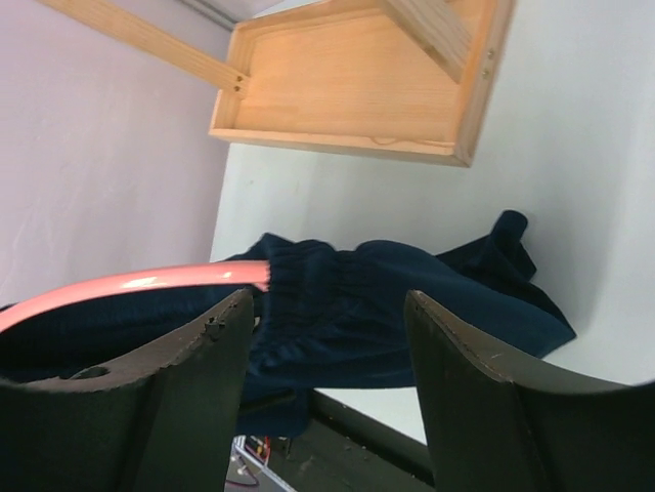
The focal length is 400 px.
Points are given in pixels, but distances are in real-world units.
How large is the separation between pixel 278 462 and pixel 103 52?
2.585ft

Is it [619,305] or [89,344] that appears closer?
[89,344]

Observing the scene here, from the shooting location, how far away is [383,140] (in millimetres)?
525

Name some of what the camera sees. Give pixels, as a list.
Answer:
- shorts [374,297]
- hanger [133,281]

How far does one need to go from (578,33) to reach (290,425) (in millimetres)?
634

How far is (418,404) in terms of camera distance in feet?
1.646

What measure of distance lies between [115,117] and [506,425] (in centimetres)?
87.1

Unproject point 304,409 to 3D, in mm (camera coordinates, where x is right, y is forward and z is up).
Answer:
(-43, 627, -252)

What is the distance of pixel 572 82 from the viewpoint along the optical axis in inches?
16.77

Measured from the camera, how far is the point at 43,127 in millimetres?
680

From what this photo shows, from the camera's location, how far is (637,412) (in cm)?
4.0

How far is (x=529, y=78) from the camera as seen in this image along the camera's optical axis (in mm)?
457

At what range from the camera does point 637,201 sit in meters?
0.375

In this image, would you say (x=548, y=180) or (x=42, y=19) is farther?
(x=42, y=19)

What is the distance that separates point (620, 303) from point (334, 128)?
1.509 feet

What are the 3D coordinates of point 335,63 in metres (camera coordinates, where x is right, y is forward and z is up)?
(0.005, 0.670, 0.312)

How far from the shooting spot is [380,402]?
53.8 cm

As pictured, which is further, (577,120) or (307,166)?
(307,166)
